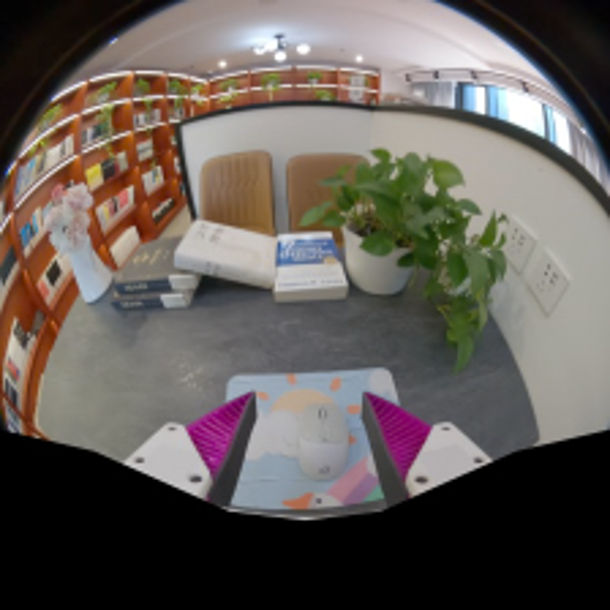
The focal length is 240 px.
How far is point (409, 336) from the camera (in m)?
0.396
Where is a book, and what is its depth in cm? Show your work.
Location: (309, 268)
Edge pixels: (279, 266), (341, 266)
Size in the image = 341 - 279 = 62 px
Physical size ~ 13.0 cm
Distance from the camera = focal length * physical size / size in the image = 240 * 13.0 / 62 = 50.3 cm
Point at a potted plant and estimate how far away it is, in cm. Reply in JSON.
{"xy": [390, 219], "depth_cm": 26.7}
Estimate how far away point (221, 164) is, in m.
1.062
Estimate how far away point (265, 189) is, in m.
1.153
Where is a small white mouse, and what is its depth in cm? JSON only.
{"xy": [322, 431], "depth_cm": 25.8}
